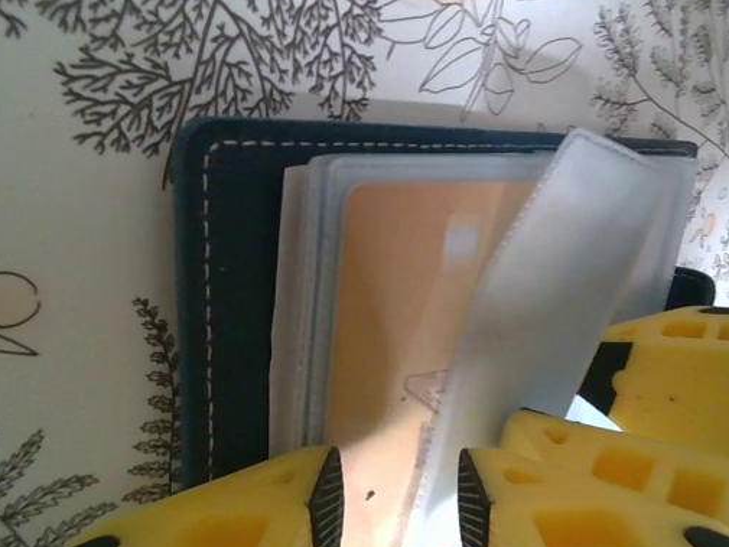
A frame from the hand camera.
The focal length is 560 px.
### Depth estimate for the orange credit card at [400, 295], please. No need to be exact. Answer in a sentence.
Its depth is about 10 cm.

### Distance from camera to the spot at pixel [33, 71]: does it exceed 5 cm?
yes

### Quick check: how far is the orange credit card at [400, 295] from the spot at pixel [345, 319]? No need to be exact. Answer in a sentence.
I'd say 1 cm.

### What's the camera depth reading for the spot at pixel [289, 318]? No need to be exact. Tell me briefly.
Roughly 8 cm.

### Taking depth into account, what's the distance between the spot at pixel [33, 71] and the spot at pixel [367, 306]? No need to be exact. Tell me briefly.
Roughly 5 cm in a straight line.

